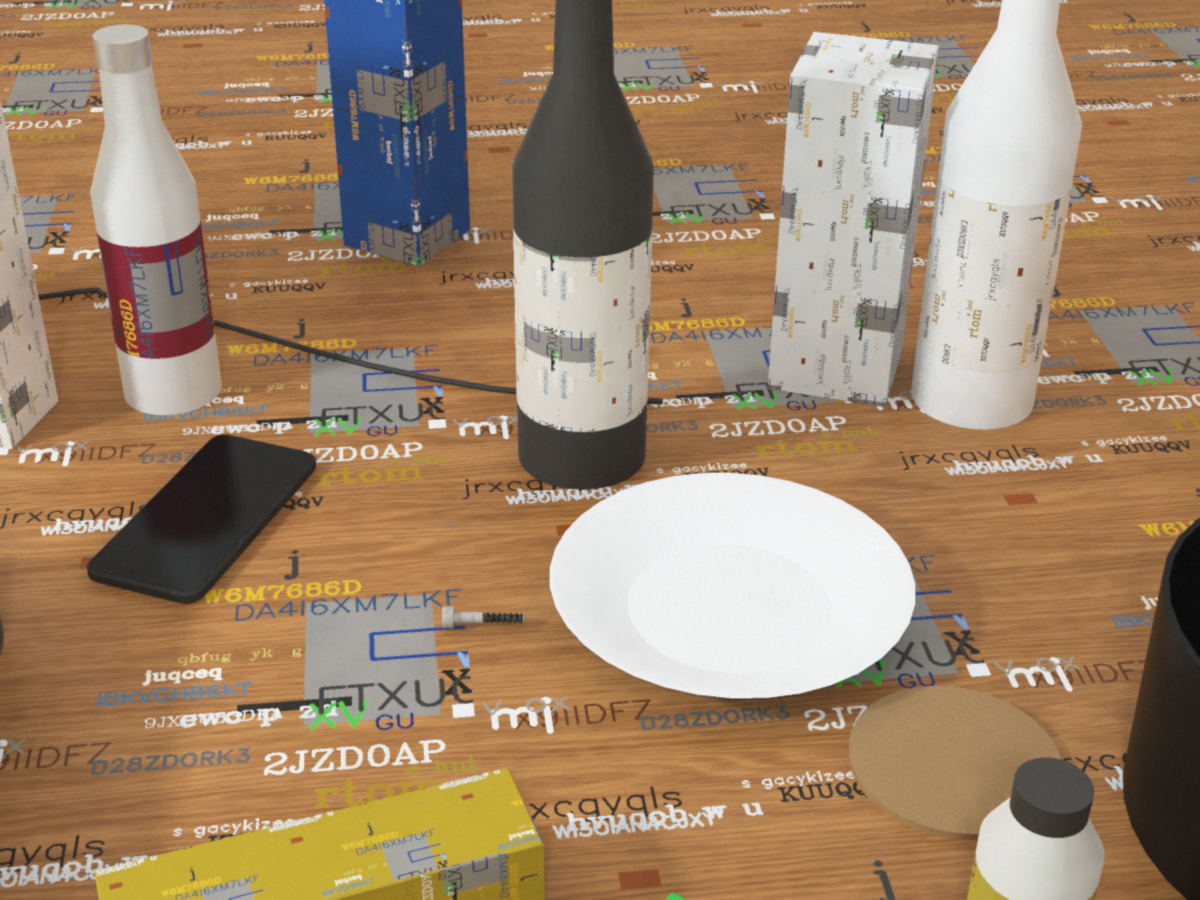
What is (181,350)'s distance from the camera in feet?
3.442

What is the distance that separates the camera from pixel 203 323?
1.055 metres

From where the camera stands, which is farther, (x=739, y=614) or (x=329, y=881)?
(x=739, y=614)

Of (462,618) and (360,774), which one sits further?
(462,618)

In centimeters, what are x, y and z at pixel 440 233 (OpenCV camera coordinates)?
(-11.4, -15.5, 124.6)

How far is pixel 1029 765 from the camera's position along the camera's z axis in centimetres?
67.4

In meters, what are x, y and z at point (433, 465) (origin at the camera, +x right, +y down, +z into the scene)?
(-0.098, 0.009, 1.027)

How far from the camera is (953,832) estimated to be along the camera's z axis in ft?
2.560

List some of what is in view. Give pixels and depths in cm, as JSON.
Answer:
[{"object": "bottle", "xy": [1040, 838], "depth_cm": 66.2}, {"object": "bolt", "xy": [476, 617], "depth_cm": 89.8}]

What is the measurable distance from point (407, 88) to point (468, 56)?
1.401 feet

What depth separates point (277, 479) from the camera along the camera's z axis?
3.276ft

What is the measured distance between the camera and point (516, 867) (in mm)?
726

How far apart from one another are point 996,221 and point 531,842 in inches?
18.43

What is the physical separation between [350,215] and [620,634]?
0.480 metres

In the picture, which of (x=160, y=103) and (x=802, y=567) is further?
(x=160, y=103)

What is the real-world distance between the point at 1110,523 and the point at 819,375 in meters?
0.202

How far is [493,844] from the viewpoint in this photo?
2.373 ft

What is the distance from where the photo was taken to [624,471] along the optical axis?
3.317 feet
